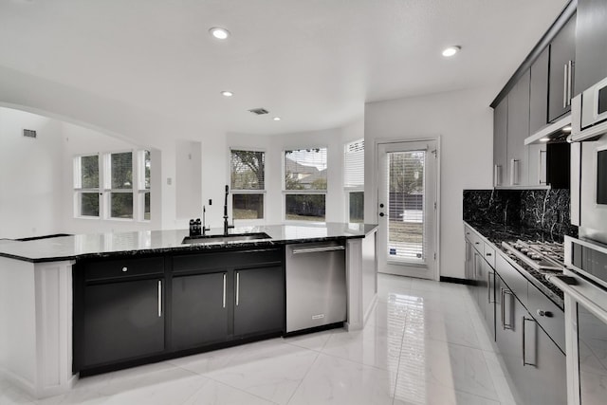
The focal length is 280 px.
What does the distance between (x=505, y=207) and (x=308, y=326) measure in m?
3.10

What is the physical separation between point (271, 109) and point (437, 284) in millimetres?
3783

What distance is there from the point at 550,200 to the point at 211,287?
3397 mm

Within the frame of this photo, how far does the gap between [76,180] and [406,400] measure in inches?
353

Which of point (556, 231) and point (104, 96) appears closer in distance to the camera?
point (556, 231)

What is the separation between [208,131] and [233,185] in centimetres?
133

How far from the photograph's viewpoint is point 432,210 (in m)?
4.16

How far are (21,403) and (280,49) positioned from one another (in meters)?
3.34

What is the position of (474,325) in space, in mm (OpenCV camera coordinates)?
(1664, 1198, 2756)

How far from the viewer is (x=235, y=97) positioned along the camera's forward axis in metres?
4.27

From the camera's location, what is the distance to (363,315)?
9.21 feet

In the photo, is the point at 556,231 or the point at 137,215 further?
the point at 137,215

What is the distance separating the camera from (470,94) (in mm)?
3900

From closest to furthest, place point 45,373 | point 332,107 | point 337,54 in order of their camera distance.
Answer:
point 45,373 < point 337,54 < point 332,107

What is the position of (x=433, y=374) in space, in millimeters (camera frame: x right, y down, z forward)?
(932, 1227, 2027)

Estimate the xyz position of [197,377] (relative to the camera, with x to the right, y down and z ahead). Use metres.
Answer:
(-0.75, 1.24, 2.01)

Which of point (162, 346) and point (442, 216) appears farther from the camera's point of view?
point (442, 216)

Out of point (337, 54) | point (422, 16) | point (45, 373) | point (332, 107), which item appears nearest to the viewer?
point (45, 373)

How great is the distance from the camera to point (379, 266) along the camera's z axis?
4512 mm

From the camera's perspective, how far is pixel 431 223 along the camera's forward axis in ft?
13.7

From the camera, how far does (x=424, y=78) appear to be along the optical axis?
354 cm

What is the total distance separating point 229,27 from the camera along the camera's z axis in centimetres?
245

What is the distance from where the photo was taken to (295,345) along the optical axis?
2.43 meters
